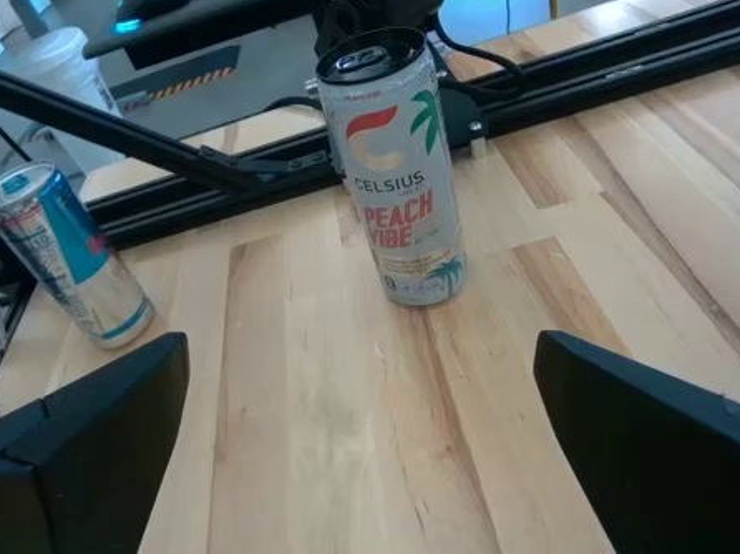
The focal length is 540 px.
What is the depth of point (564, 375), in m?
0.096
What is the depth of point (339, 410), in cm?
30.2
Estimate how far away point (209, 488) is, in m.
0.291
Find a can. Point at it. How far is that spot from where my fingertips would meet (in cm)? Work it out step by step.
Where the fingertips would meet: at (368, 350), depth ≈ 10.9 cm
Can: at (32, 208), depth ≈ 32.2 cm
Forward = object depth - fingertip depth = 32.2 - 10.9 = 21.3 cm
Right of the fingertips ≈ -18.1 cm
Down from the fingertips ≈ -4.9 cm
Distance = √(forward² + right² + down²) = √(21.3² + (-18.1)² + (-4.9)²) = 28.4 cm
